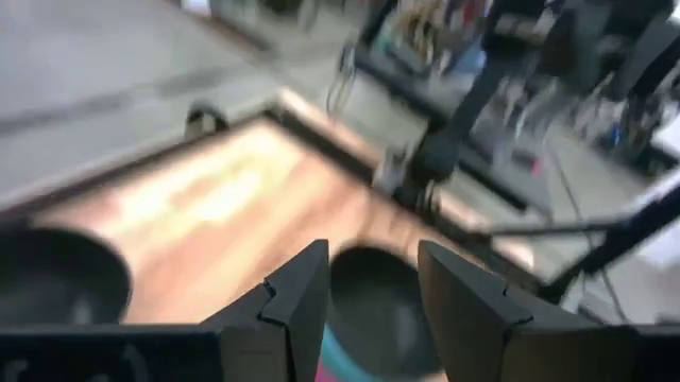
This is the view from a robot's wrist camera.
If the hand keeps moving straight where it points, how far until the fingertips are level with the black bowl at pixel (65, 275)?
7.5 inches
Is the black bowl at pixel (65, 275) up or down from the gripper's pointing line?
down
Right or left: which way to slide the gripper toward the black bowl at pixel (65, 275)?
left
